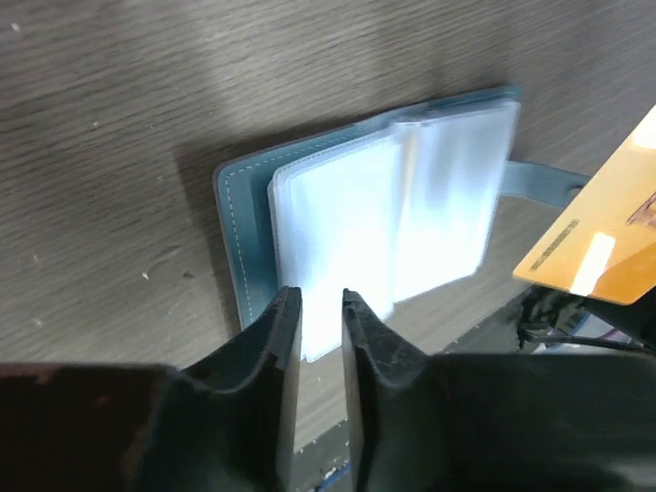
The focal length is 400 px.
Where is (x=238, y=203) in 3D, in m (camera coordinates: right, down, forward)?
(-0.031, -0.015, 0.139)

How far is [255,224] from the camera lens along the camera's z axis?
0.147m

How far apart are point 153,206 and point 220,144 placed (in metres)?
0.030

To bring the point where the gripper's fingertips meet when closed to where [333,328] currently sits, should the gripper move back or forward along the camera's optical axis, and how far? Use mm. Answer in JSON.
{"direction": "forward", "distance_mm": 43}

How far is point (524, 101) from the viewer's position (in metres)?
0.208

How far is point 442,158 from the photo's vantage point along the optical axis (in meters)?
0.175

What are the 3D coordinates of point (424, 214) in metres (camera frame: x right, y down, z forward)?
(0.045, -0.016, 0.188)

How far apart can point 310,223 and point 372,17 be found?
0.076 metres

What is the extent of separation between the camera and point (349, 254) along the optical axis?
17.2 centimetres

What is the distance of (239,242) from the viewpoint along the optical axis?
0.482ft

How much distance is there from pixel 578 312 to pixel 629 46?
0.769ft

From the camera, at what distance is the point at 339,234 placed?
0.163 meters

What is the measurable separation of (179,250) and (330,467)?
0.225 metres

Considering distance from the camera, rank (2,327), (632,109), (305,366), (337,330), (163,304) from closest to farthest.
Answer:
(2,327) < (163,304) < (337,330) < (305,366) < (632,109)

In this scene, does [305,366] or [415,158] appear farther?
[305,366]

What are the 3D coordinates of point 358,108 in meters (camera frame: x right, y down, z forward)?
(0.011, -0.054, 0.155)

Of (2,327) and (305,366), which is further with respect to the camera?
(305,366)

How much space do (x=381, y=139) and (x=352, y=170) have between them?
0.67 inches

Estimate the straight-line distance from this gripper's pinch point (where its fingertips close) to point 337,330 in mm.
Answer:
52

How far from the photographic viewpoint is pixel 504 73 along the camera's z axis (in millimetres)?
190

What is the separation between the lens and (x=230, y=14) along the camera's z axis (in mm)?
115

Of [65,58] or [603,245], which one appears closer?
[65,58]

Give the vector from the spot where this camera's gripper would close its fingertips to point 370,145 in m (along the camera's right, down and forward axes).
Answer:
(0.019, -0.057, 0.001)

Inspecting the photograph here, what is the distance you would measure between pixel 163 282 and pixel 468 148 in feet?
0.457

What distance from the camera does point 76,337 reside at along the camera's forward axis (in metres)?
0.137

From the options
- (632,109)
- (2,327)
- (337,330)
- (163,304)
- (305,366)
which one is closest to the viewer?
(2,327)

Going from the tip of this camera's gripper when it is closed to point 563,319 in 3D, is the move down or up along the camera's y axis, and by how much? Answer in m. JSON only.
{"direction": "down", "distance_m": 0.047}
